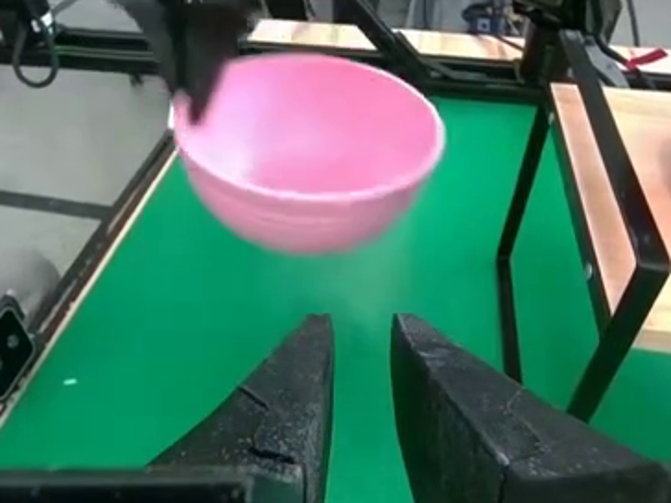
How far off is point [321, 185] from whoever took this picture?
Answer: Approximately 15.0 inches.
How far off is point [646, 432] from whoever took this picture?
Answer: Approximately 13.9 inches.
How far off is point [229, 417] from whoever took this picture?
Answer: Approximately 2.7 inches.
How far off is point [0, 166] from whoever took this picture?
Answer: Approximately 76.9 inches.
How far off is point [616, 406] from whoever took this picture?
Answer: Approximately 14.5 inches.
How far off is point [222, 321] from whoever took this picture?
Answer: Approximately 16.3 inches.
